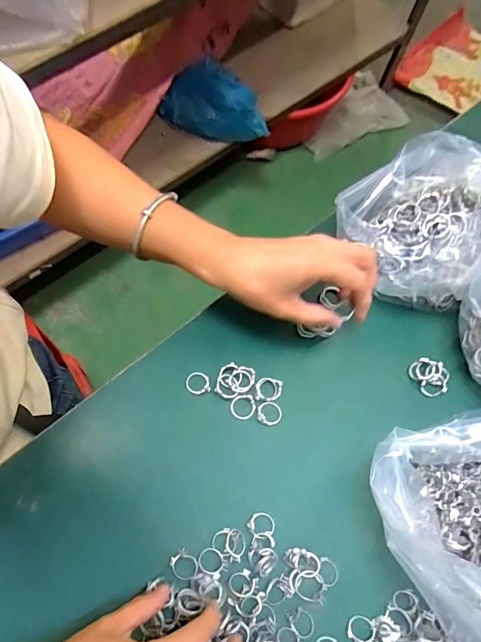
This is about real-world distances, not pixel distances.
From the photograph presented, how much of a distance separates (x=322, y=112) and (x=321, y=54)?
15.2 centimetres

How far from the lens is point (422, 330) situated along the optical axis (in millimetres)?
437

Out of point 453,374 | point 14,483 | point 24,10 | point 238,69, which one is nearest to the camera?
point 14,483

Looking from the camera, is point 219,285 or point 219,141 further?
point 219,141

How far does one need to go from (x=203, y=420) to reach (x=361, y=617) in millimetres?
203

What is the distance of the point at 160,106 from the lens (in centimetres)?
124.1

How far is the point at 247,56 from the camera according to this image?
4.439 ft

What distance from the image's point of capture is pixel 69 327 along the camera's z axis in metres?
1.125

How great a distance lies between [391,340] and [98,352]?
859 mm

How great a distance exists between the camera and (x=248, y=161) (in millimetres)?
1511

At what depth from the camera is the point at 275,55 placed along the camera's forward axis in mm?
1395

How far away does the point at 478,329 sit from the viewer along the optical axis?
42.1 centimetres

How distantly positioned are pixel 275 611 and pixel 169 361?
0.229m

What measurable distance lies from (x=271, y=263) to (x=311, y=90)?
4.122ft

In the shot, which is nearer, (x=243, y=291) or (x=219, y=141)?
(x=243, y=291)

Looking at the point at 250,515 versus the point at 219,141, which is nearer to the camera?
the point at 250,515

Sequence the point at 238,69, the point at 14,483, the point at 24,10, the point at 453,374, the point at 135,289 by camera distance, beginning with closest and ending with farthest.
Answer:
the point at 14,483
the point at 453,374
the point at 24,10
the point at 135,289
the point at 238,69

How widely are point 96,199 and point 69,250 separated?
0.722 meters

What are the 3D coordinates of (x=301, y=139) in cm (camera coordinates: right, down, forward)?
(16.3, -52.6, 151.1)

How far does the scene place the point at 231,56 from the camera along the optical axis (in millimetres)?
1343

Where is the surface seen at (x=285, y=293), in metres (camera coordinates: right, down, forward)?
(0.032, -0.016, 0.351)

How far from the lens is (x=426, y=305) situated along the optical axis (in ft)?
1.460

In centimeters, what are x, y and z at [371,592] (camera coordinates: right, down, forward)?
(10.6, 22.2, 31.2)
